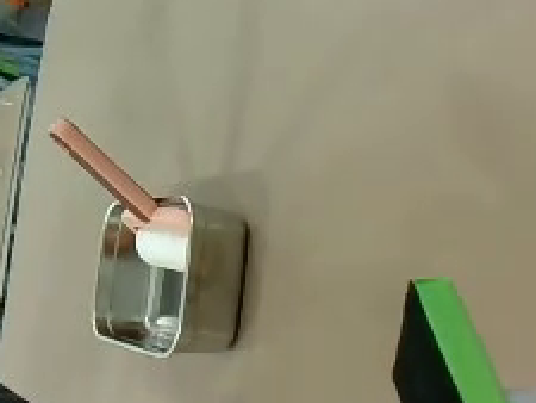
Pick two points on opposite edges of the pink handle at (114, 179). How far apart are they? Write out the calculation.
Real span ≈ 10.2 cm
Endpoints: (56, 125), (150, 213)
Span in the image = √((150 - 56)² + (213 - 125)²) = 129 px
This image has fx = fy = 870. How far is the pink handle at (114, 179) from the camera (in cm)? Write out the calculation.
Depth = focal length × real span / span in the image = 870 × 10.2 / 129 = 68.8 cm
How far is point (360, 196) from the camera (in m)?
0.551
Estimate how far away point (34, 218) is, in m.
1.182
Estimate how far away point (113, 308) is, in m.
0.774
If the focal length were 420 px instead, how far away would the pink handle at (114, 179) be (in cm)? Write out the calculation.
Depth = focal length × real span / span in the image = 420 × 10.2 / 129 = 33.2 cm
